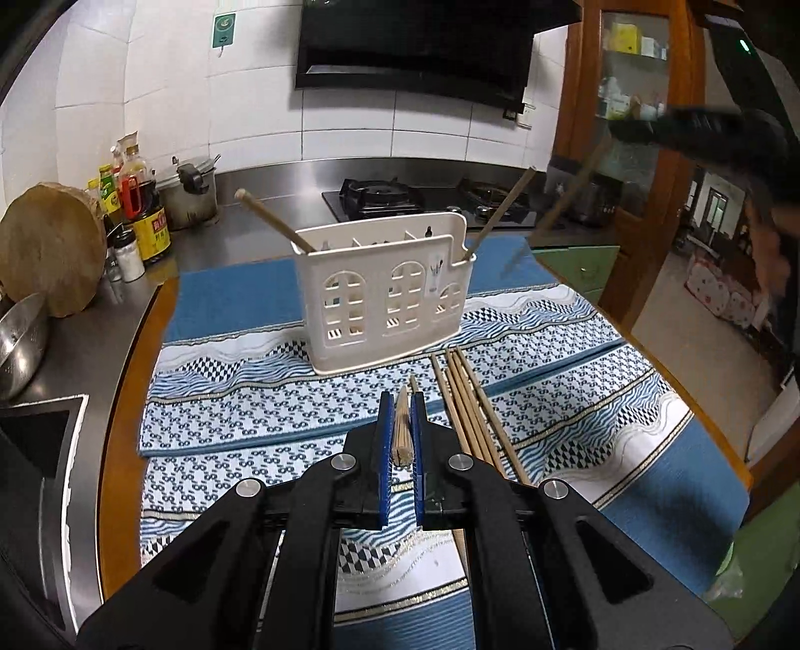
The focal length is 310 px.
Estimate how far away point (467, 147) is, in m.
1.107
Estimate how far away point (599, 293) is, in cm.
116.3
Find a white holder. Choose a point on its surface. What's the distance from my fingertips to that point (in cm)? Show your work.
Where the fingertips would meet: pixel (402, 403), depth ≈ 13.1 cm
White holder: pixel (385, 295), depth ≈ 29.4 cm
Ahead = object depth − fingertip depth = 29.4 − 13.1 = 16.3 cm
Right of the fingertips ≈ -1.7 cm
Down from the fingertips ≈ -6.1 cm
Straight-line distance = √(ahead² + right² + down²) = √(16.3² + (-1.7)² + (-6.1)²) = 17.5 cm
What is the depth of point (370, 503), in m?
0.069
